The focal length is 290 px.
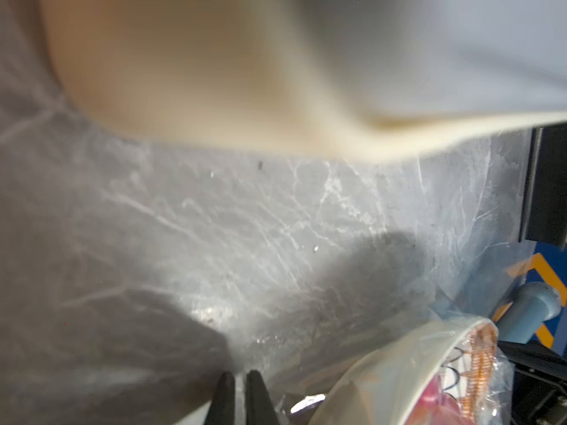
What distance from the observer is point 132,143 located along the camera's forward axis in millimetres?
60

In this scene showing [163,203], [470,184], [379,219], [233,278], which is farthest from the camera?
[470,184]

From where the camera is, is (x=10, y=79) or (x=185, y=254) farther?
(x=185, y=254)

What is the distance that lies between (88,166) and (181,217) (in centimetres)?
2.4

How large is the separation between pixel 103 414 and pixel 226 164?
6.9 cm

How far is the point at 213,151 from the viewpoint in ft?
0.247

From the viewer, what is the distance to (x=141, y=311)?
0.225ft

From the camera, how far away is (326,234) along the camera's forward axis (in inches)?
4.65

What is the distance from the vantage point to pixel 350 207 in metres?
0.126

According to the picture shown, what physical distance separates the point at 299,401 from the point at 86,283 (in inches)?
4.03

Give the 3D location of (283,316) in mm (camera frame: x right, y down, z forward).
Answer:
(-1, 37, 109)

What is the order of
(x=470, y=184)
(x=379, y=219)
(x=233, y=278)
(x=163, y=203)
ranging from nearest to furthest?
(x=163, y=203)
(x=233, y=278)
(x=379, y=219)
(x=470, y=184)

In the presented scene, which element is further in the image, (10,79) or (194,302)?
(194,302)

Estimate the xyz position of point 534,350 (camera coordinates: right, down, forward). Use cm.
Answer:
(21.0, 11.1, 27.5)

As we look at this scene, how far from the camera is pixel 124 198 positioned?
61 mm

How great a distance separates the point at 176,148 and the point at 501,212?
343 millimetres

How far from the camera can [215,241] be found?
0.266 ft

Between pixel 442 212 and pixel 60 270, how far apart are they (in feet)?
0.691

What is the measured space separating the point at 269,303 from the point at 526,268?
1.856 feet

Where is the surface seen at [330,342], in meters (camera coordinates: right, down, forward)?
(0.021, 0.058, 0.138)

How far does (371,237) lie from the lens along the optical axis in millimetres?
144

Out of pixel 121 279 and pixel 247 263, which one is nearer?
pixel 121 279

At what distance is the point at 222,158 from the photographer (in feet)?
0.254
